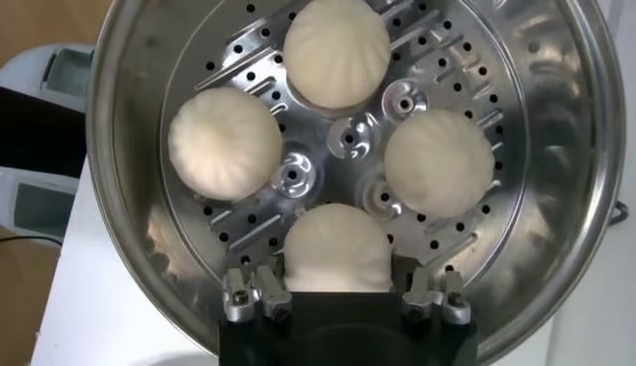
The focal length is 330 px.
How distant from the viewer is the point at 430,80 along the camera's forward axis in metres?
0.26

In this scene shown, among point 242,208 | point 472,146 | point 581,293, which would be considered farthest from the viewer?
point 581,293

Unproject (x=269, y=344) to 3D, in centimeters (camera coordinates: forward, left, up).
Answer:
(12.8, 2.0, -6.3)

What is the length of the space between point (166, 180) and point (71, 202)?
2.835ft

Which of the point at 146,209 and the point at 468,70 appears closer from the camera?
the point at 146,209

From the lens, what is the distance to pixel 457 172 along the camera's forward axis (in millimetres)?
204

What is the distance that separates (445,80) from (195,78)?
0.20m

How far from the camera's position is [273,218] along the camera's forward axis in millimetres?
248

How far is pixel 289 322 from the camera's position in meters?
0.14

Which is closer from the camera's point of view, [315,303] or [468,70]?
[315,303]

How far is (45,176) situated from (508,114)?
3.544 feet

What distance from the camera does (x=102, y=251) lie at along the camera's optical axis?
0.38 m

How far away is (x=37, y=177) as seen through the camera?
0.87m

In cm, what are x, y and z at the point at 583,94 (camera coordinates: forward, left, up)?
(19.0, -15.4, 5.3)

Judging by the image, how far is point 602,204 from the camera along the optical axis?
0.590 ft

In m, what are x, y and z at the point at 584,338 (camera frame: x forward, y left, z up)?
(0.380, -0.310, -0.181)

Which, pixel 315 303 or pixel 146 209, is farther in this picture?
pixel 146 209

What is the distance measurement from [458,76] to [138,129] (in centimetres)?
23.8

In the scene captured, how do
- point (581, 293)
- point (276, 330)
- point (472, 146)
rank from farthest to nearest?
point (581, 293), point (472, 146), point (276, 330)

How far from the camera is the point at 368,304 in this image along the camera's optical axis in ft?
0.50

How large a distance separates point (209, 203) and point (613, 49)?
27.4 cm

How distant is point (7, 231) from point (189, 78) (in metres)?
1.32

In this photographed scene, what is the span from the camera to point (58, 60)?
0.91m
